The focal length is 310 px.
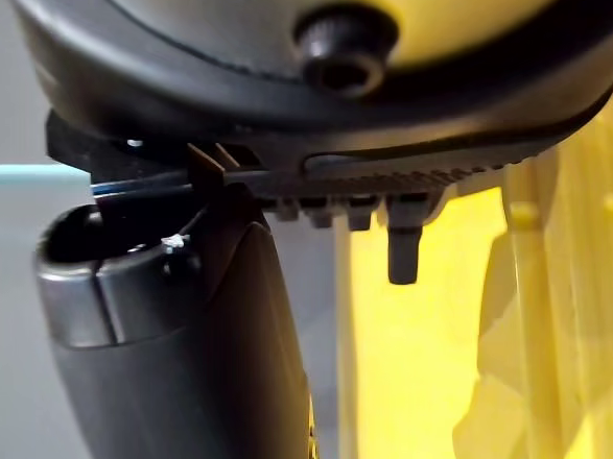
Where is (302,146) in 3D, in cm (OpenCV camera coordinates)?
(-0.1, -1.6, 6.1)

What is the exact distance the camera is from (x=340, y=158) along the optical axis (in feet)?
0.21

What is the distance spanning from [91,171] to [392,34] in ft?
0.21

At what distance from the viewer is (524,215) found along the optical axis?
4.90 inches

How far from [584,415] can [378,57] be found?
0.453 ft

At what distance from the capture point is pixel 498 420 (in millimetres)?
147

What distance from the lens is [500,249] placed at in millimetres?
135

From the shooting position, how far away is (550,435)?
0.12 m

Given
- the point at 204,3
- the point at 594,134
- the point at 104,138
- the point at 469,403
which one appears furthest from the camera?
the point at 469,403

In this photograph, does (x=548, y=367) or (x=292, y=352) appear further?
(x=548, y=367)

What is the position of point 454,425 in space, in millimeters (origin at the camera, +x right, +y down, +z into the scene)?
(79, 105, 165)

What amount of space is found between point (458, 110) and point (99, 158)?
0.07 m

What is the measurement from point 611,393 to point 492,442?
70mm

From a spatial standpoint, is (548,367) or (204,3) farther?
(548,367)

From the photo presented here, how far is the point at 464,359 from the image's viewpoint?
161 mm

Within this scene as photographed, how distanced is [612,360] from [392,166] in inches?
4.20

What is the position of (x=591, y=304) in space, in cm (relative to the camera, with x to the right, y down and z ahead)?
(9.8, 2.6, 10.7)

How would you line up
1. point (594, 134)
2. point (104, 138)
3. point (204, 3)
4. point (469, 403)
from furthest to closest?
point (469, 403)
point (594, 134)
point (104, 138)
point (204, 3)

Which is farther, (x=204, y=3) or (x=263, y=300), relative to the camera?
(x=263, y=300)

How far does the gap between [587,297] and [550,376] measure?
35 mm

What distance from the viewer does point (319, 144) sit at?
0.06m

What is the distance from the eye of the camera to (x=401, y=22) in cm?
4.8

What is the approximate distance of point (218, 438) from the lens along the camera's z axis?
59mm
